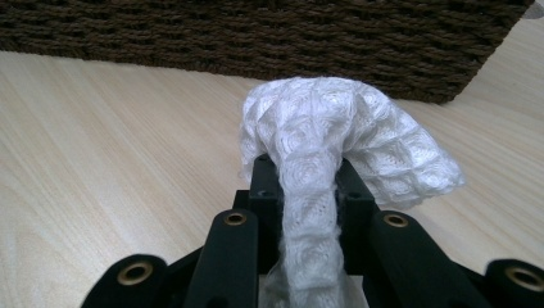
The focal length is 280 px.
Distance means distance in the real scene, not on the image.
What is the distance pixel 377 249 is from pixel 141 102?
19.4cm

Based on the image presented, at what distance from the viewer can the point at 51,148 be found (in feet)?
0.589

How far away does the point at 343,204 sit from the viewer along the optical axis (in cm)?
7.5

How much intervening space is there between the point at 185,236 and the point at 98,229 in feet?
0.160

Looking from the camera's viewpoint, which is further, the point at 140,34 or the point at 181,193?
the point at 140,34

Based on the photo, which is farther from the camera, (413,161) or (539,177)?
(539,177)

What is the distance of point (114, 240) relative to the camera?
0.490ft

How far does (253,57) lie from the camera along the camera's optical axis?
201 millimetres

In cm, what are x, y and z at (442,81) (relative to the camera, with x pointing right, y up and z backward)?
(11.9, 5.1, -19.4)

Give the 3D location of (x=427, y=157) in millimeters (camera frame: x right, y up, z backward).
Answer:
(51, -1, -90)

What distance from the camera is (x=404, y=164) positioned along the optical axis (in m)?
0.091

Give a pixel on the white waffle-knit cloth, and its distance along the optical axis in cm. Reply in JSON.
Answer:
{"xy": [332, 137], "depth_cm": 8.4}

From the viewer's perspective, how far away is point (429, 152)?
3.56 inches

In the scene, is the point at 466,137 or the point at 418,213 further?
the point at 466,137

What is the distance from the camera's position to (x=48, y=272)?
0.140m

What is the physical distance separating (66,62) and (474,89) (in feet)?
1.081

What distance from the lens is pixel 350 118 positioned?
0.084 meters

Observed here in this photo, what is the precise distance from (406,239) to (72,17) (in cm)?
24.4
